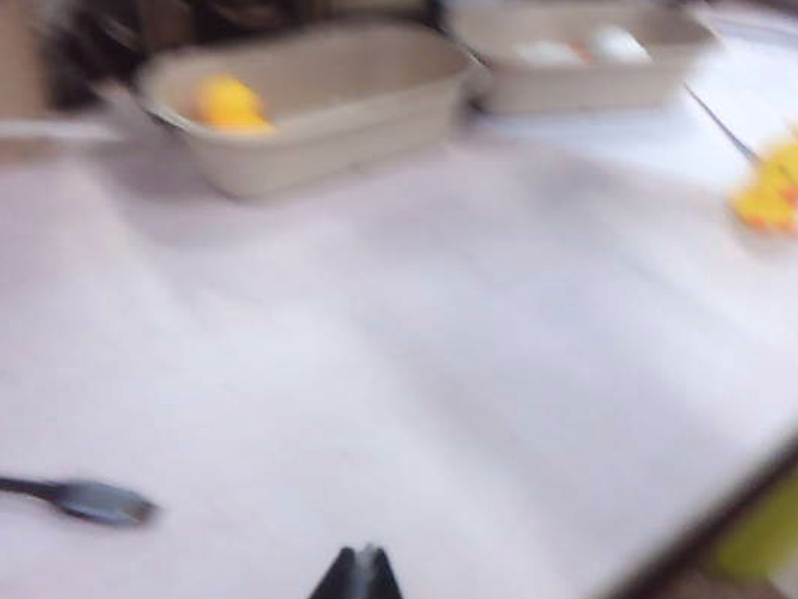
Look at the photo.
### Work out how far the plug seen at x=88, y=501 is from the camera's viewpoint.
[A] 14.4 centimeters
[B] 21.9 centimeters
B

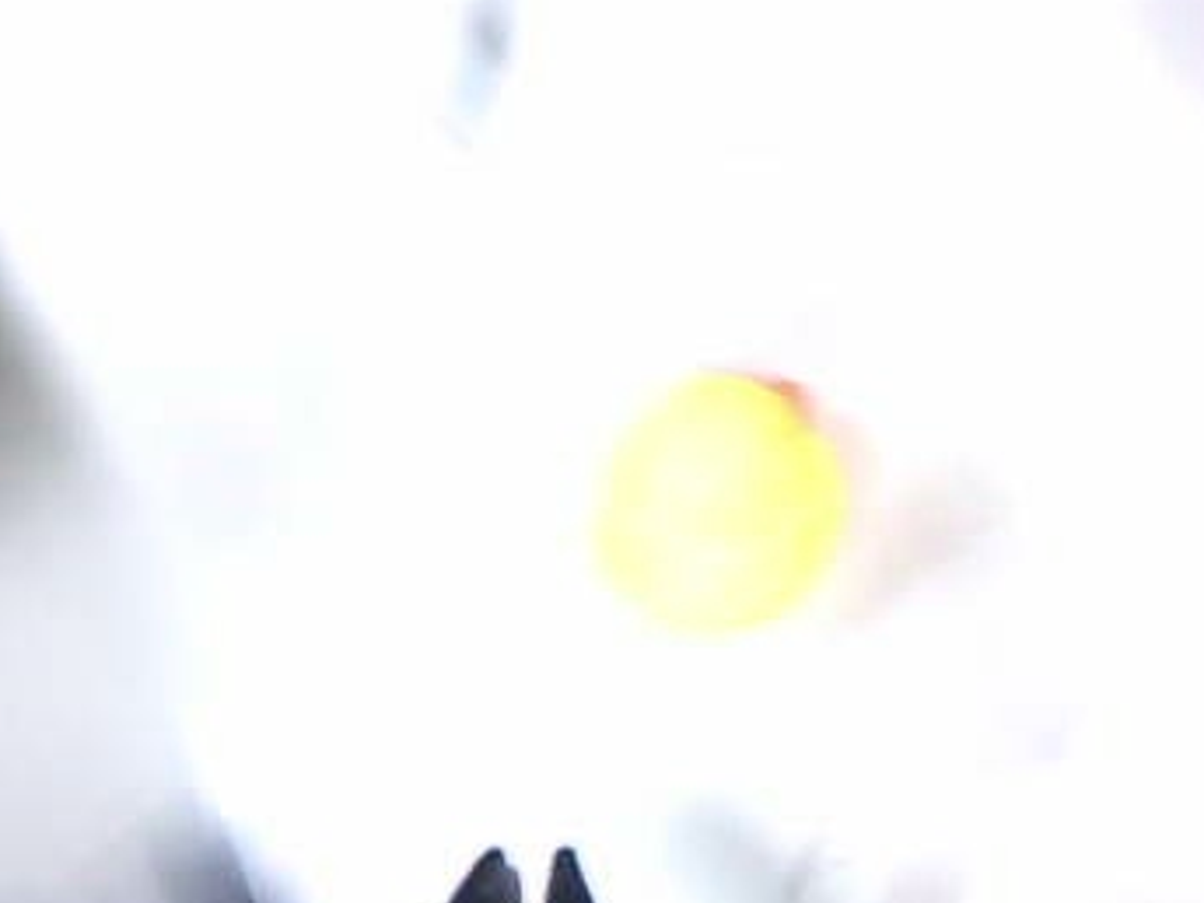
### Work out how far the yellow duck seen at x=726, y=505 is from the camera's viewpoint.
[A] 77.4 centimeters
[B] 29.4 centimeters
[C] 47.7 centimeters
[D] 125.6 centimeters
B

